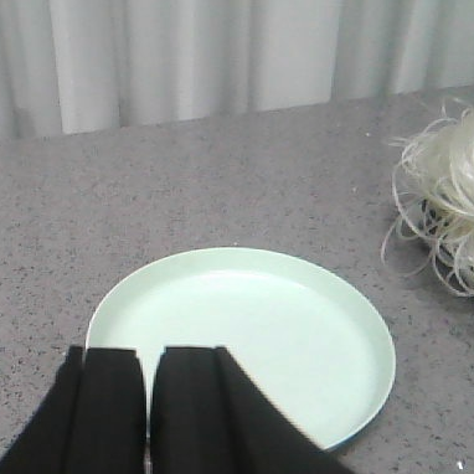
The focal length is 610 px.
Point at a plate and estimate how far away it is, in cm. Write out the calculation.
Location: (308, 338)
Edges: (105, 296), (393, 375)
Apparent span = sqrt((393 - 105)^2 + (375 - 296)^2) = 299 px
Real span: about 18.2 cm
Distance from the camera = focal length * real span / apparent span = 610 * 18.2 / 299 = 37.1 cm
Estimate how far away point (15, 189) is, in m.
0.58
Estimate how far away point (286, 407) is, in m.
0.34
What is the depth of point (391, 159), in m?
0.59
